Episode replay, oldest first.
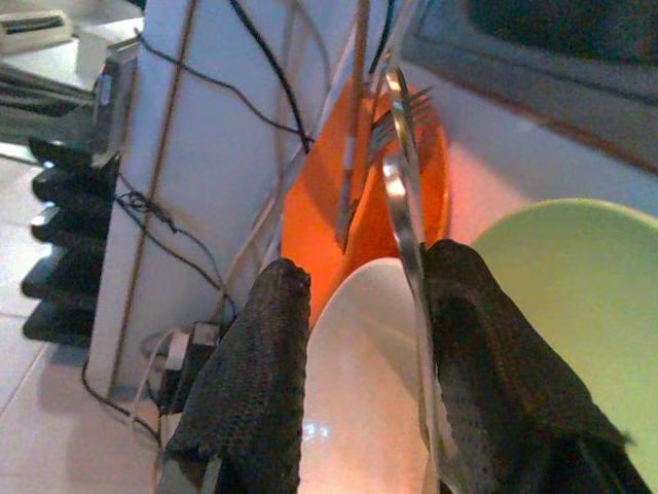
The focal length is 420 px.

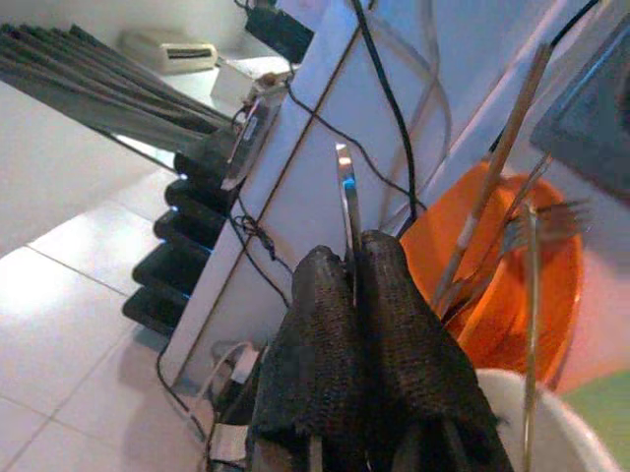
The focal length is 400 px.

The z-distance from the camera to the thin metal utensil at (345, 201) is 3in.
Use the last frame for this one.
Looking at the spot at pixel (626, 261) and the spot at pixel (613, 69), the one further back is the spot at pixel (613, 69).
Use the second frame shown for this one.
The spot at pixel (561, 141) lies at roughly 13in from the camera.
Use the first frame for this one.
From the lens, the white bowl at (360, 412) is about 8in away.
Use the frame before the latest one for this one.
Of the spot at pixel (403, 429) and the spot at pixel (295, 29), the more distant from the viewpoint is the spot at pixel (295, 29).
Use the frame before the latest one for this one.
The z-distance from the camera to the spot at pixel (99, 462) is 24in.
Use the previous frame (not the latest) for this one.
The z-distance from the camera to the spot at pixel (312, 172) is 15in.
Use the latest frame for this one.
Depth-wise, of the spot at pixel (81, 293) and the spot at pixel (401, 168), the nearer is the spot at pixel (401, 168).
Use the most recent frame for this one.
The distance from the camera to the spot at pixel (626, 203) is 9in.
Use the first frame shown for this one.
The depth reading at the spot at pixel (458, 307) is 3in.
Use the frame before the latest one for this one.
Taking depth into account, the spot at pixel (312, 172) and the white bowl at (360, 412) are 9in apart.
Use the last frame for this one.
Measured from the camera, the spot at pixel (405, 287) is 3in away.
